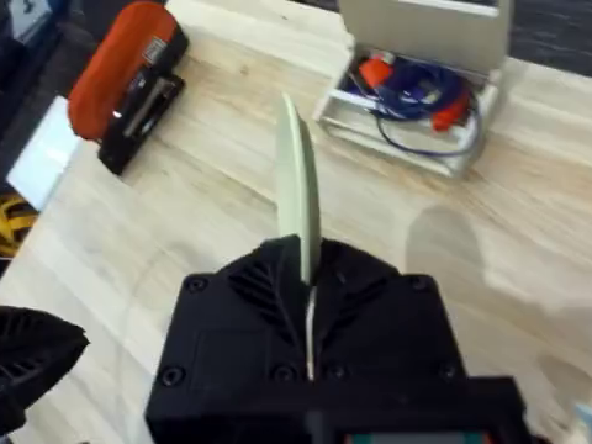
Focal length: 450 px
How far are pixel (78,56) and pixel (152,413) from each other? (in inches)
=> That's roughly 102.9 inches.
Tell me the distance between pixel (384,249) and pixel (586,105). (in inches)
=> Around 9.8 inches.
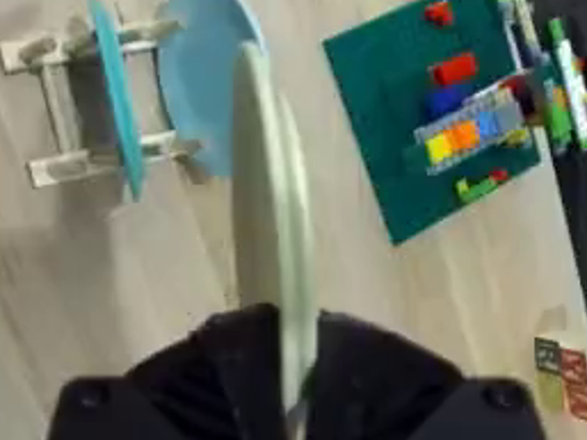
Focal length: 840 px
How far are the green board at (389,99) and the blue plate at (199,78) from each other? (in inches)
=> That's roughly 7.1 inches.
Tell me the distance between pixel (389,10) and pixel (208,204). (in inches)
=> Around 7.8 inches.
